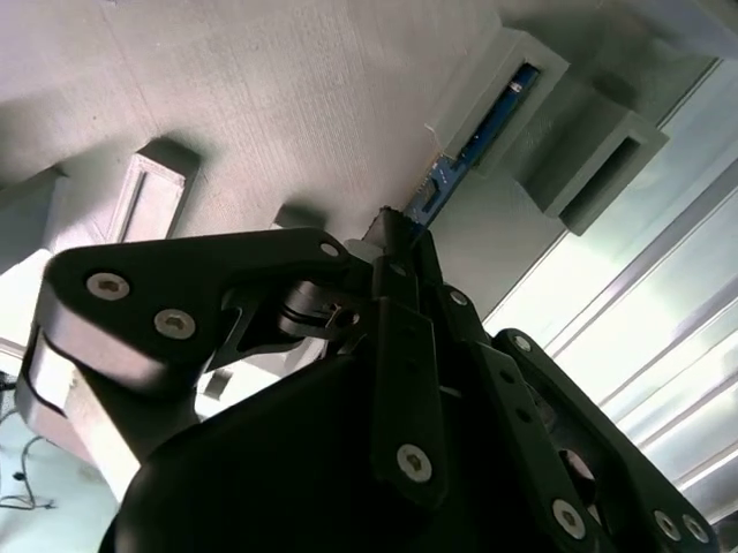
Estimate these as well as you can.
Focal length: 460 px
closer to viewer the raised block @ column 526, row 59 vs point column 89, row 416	point column 89, row 416
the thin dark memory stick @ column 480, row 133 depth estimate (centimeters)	12.2
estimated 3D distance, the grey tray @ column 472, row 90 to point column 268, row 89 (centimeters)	6.1
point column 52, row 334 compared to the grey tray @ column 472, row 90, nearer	point column 52, row 334
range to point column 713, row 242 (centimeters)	16.8
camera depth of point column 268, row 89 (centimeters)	13.9
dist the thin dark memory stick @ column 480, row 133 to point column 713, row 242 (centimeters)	11.2
